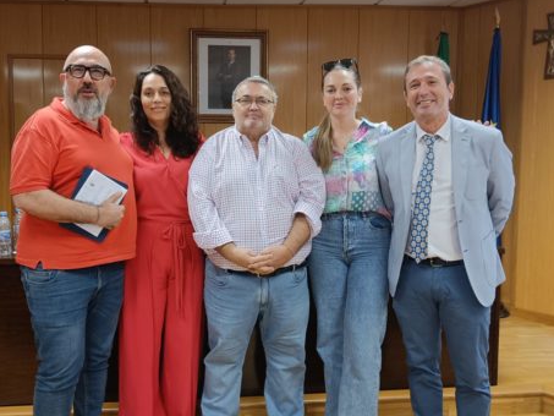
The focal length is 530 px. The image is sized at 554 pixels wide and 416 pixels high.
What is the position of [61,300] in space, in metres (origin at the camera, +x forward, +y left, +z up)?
(1.89, 0.77, -0.33)

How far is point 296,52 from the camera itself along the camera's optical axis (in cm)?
499

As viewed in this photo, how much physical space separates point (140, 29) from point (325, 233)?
3.47 meters

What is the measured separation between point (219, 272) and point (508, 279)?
3.42 m

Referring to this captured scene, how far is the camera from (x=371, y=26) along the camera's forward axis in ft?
16.4

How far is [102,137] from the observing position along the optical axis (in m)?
2.00

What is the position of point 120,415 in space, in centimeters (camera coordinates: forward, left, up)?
(223, 66, -87)

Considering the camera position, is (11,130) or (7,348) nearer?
(7,348)

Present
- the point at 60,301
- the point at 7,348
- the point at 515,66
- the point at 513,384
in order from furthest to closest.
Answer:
the point at 515,66 → the point at 513,384 → the point at 7,348 → the point at 60,301

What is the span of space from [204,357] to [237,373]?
0.74ft

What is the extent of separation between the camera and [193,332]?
2.22 metres

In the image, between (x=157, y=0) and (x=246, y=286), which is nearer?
(x=246, y=286)

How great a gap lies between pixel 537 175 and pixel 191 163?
3.34 m

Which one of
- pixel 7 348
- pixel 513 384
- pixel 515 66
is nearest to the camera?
pixel 7 348

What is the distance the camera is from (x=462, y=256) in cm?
201

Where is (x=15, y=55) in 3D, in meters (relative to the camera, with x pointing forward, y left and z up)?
(4.65, 2.34, 1.36)

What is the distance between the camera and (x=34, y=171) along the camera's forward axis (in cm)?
182

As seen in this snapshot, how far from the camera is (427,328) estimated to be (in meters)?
2.15

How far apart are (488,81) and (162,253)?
3516mm

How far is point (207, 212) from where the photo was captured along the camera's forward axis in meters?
1.98

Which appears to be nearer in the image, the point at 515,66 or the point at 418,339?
the point at 418,339

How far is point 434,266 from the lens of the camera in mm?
2058

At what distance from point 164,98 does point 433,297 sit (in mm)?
1320
